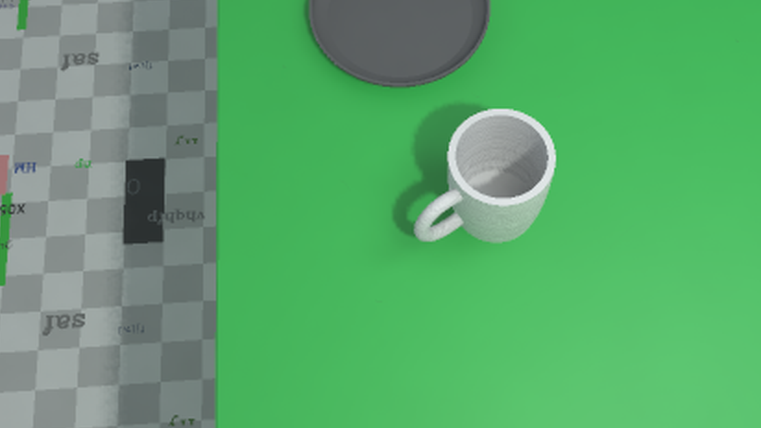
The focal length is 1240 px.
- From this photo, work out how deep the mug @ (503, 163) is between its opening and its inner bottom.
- 0.076 m
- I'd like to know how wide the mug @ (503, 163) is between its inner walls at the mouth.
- 0.061 m
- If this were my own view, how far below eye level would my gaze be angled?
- 67°
